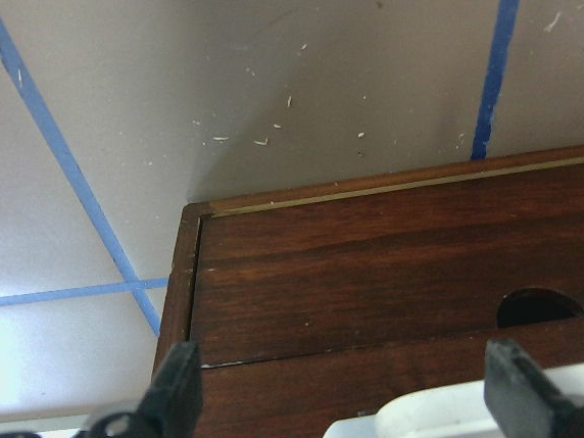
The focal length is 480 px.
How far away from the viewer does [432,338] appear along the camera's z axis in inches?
8.05

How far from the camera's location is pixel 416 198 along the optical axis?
27.3 centimetres

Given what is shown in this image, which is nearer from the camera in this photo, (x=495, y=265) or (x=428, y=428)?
(x=428, y=428)

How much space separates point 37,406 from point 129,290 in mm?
214

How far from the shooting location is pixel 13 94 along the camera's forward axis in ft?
0.807

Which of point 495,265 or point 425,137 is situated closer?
point 495,265

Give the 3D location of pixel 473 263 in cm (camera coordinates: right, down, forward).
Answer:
(8.9, 2.2, 23.1)

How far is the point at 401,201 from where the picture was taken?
0.895 ft

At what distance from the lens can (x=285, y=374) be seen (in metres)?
0.203

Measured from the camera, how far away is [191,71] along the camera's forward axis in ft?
0.794

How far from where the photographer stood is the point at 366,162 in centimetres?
28.6

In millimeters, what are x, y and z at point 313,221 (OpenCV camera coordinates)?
(13, 1, 271)

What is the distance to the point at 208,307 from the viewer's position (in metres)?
0.237

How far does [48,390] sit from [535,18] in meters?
0.482

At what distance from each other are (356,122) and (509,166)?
97mm

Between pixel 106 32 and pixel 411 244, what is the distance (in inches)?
7.12

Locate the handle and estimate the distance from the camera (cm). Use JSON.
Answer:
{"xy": [465, 429], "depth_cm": 16.6}

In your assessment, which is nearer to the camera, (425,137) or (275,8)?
(275,8)
